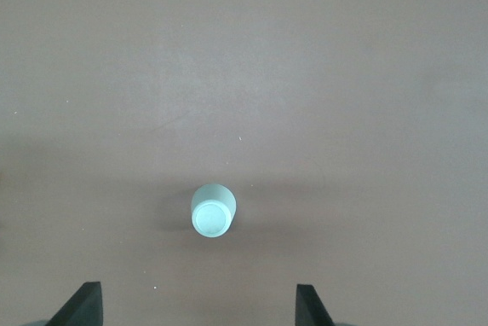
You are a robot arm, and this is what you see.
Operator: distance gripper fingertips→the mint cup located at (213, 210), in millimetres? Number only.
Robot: 306
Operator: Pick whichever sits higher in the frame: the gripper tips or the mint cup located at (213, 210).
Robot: the mint cup located at (213, 210)
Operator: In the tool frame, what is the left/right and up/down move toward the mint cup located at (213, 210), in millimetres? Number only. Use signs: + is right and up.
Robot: [-2, -30]
